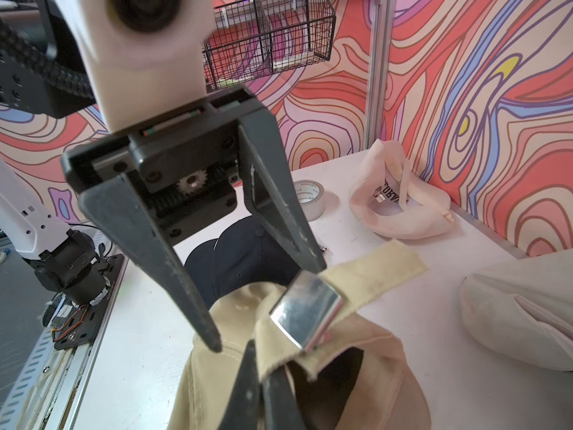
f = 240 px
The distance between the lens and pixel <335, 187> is 24.9 inches.
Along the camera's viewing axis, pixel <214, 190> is 5.7 inches out.
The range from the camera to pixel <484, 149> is 18.8 inches.
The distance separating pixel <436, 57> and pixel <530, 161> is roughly 10.3 inches.
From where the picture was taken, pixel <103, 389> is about 13.2 inches away.
